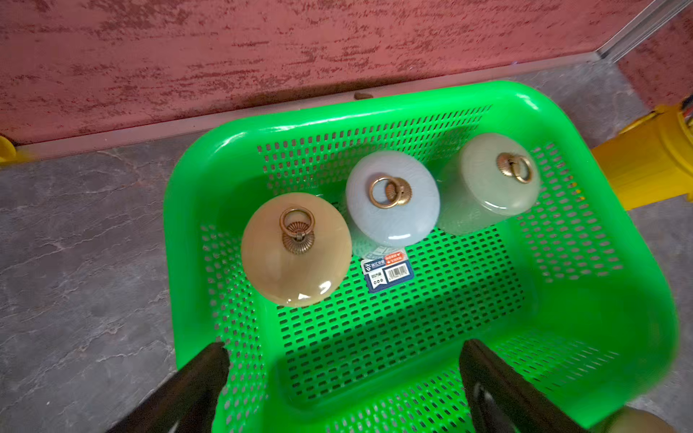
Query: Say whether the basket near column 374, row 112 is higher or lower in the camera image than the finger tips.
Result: In the camera image, the basket near column 374, row 112 appears higher than the finger tips.
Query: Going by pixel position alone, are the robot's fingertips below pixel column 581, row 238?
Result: Yes.
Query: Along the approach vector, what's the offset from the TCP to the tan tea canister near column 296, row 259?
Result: 72 millimeters ahead.
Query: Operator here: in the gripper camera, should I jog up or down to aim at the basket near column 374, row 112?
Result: Up, toward the basket near column 374, row 112.
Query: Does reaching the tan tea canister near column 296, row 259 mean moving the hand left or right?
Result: Left, as far as I can tell.
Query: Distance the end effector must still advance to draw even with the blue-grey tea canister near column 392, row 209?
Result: It's 108 millimeters.
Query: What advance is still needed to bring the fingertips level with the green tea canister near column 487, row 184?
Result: Roughly 141 millimeters ahead of the tips.
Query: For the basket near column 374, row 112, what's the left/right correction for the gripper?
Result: 27 millimeters to the right, approximately.
